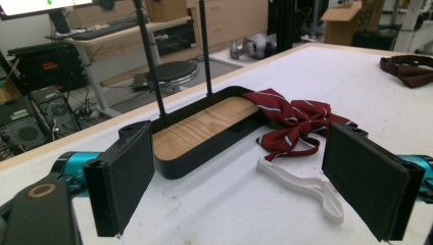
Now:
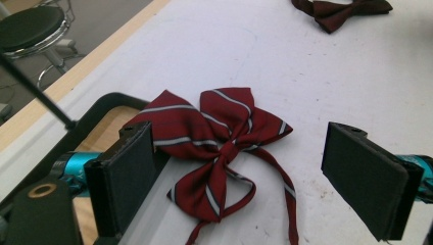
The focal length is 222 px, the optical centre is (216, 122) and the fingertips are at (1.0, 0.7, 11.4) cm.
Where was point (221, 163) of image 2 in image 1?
[298, 129]
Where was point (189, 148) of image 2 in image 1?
[279, 115]
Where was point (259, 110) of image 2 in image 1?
[333, 115]
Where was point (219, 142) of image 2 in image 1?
[298, 121]
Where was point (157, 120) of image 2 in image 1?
[263, 98]
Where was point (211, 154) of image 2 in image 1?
[293, 123]
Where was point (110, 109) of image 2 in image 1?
[231, 96]
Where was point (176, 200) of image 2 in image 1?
[261, 143]
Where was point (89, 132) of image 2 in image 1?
[216, 102]
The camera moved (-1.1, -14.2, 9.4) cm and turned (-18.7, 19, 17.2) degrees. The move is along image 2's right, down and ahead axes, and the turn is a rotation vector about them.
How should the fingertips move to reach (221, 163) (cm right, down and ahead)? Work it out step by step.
Same point in image 1: (298, 129)
Lens distortion: small
Without the rotation = (298, 129) rotated by (18.7, -19, -17.2) degrees = (211, 43)
Shift in y = 43 − 163 = -120 px
Pixels from centre = 43 − 122 = -79 px
Depth = (focal length × move down − pixels from centre × move ahead) ÷ shift = (222 × (-14.2) − (-79) × 9.4) ÷ (-120) = (-3152.4 − (-742.6)) ÷ (-120) = -2409.8 ÷ (-120) = 20.1 cm
Right of the camera = (x − centre x) × depth ÷ focal length = (221 − 216) × 20.1 ÷ 222 = 0.5 cm
Down from the camera = (y − centre y) × depth ÷ focal length = (163 − 122) × 20.1 ÷ 222 = 3.7 cm
Offset = (right, down, depth) − fingertips = (0.5, 3.7, 20.1) − (1.0, 0.7, 11.4) = (-0.5, 3.0, 8.7) cm
Between the fingers? no
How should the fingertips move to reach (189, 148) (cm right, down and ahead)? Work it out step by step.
Same point in image 1: (279, 115)
Lens distortion: small
Without the rotation = (279, 115) rotated by (18.7, -19, -17.2) degrees = (190, 33)
Shift in y = 33 − 148 = -115 px
Pixels from centre = 33 − 122 = -89 px
Depth = (focal length × move down − pixels from centre × move ahead) ÷ shift = (222 × (-14.2) − (-89) × 9.4) ÷ (-115) = (-3152.4 − (-836.6)) ÷ (-115) = -2315.8 ÷ (-115) = 20.1 cm
Right of the camera = (x − centre x) × depth ÷ focal length = (189 − 216) × 20.1 ÷ 222 = -2.4 cm
Down from the camera = (y − centre y) × depth ÷ focal length = (148 − 122) × 20.1 ÷ 222 = 2.4 cm
Offset = (right, down, depth) − fingertips = (-2.4, 2.4, 20.1) − (1.0, 0.7, 11.4) = (-3.4, 1.7, 8.7) cm
Between the fingers? no
